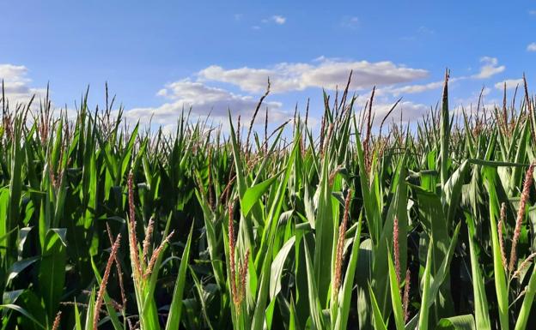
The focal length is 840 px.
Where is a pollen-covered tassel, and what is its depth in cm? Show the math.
Pixel: (520, 215)
Edges: (509, 271), (531, 164)
Span in the image = √((531 - 509)² + (271 - 164)²) = 109 px
Real span ≈ 25.0 cm
Depth = focal length × real span / span in the image = 840 × 25.0 / 109 = 192.7 cm
